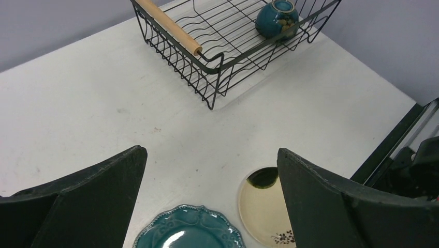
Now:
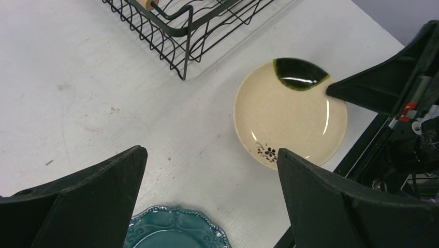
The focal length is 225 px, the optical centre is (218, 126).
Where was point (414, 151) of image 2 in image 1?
[409, 174]
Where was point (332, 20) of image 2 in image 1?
[334, 69]
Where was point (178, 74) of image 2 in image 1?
[208, 105]
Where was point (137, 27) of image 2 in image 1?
[180, 70]
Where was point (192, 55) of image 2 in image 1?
[219, 90]
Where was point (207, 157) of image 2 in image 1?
[228, 171]
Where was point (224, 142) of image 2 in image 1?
[242, 160]
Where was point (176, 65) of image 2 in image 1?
[207, 98]
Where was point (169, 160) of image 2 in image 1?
[197, 171]
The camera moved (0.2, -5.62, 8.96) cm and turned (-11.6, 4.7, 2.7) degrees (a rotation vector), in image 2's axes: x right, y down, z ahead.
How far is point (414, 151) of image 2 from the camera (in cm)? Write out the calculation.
Match in image 1: (409, 174)
Lens distortion: small
Corrected for the turn = (409, 174) rotated by (11.6, -4.7, -2.7) degrees = (377, 118)
Parallax in x = 377 − 414 = -37 px
Pixels from centre = 377 − 218 = 159 px
Depth = (focal length × move right − pixels from centre × move ahead) ÷ parallax = (225 × 0.2 − 159 × 8.96) ÷ (-37) = (45 − 1424.64) ÷ (-37) = -1379.64 ÷ (-37) = 37.3 cm
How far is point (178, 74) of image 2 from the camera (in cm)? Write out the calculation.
Match in image 1: (208, 105)
Lens distortion: small
Corrected for the turn = (208, 105) rotated by (11.6, -4.7, -2.7) degrees = (186, 58)
Parallax in y = 58 − 74 = -16 px
Pixels from centre = 58 − 126 = -68 px
Depth = (focal length × move down − pixels from centre × move ahead) ÷ parallax = (225 × (-5.62) − (-68) × 8.96) ÷ (-16) = (-1264.5 − (-609.28)) ÷ (-16) = -655.22 ÷ (-16) = 41.0 cm
